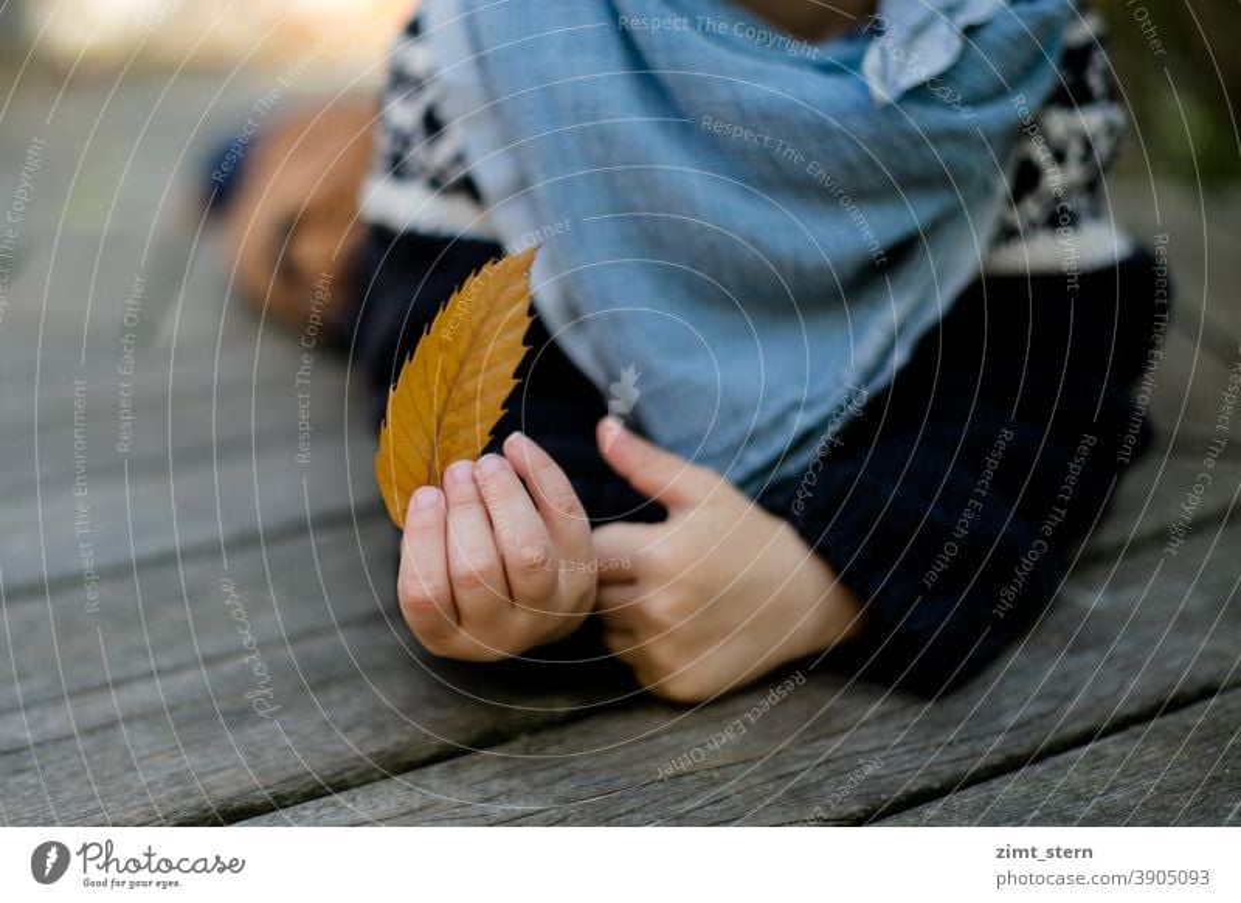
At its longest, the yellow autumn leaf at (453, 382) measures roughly ten centimetres.
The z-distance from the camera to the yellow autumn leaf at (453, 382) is sixty-one centimetres.
